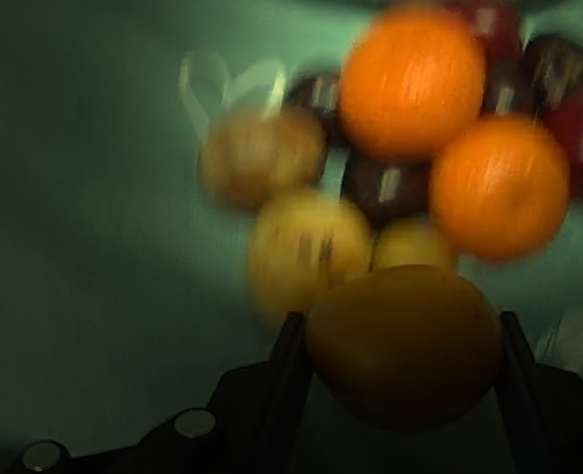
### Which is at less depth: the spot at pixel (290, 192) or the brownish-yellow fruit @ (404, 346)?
the brownish-yellow fruit @ (404, 346)

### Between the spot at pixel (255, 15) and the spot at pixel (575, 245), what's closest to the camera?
the spot at pixel (575, 245)

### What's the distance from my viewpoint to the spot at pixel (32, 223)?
182 mm

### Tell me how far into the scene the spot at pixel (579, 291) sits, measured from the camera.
166 mm

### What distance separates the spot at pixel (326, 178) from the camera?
183 mm

